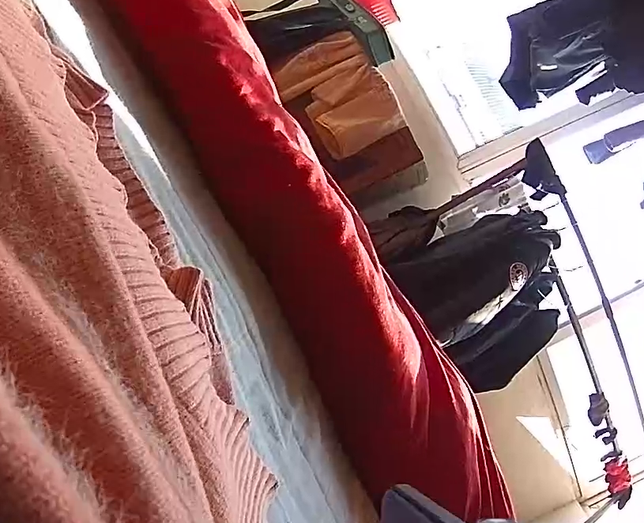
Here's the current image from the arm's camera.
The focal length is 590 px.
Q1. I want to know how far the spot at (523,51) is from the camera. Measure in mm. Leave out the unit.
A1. 1814

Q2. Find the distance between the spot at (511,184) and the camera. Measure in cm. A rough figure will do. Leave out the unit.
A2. 185

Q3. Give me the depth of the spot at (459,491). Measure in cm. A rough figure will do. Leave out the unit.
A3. 62

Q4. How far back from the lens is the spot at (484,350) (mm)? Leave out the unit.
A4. 1896

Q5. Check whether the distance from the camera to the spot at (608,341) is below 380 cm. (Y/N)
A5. Y

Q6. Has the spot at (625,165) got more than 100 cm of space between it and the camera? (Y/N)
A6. Y

